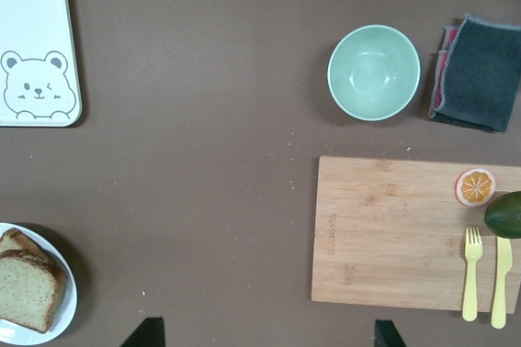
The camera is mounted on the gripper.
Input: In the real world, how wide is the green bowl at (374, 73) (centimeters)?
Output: About 11.9 cm
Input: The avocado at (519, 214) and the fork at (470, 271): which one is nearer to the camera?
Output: The avocado
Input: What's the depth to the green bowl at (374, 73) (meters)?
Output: About 0.496 m
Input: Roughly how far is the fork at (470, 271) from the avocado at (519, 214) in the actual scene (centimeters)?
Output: About 12.3 cm
